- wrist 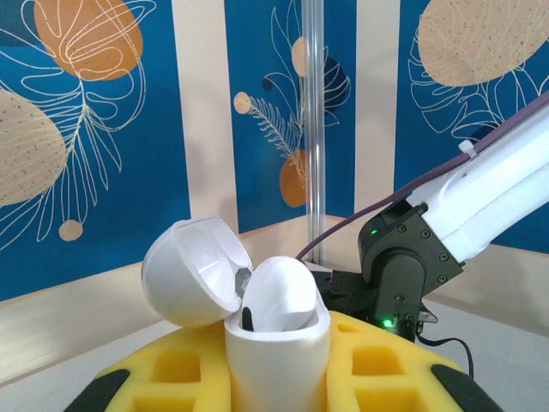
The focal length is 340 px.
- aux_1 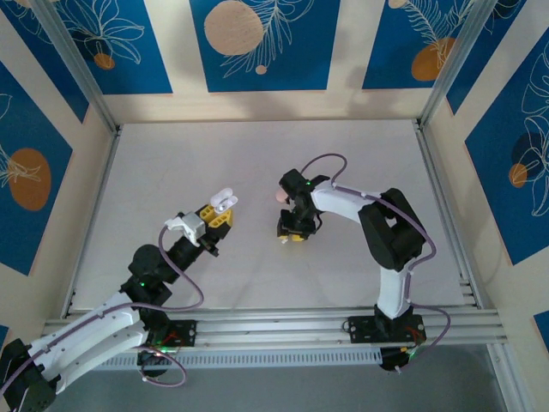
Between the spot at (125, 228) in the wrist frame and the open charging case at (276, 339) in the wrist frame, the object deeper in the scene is the spot at (125, 228) in the wrist frame.
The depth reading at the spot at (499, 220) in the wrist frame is two hundred forty-two millimetres.
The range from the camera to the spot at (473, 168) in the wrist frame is two hundred forty-six millimetres.
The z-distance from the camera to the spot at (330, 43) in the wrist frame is eight hundred eighty millimetres.
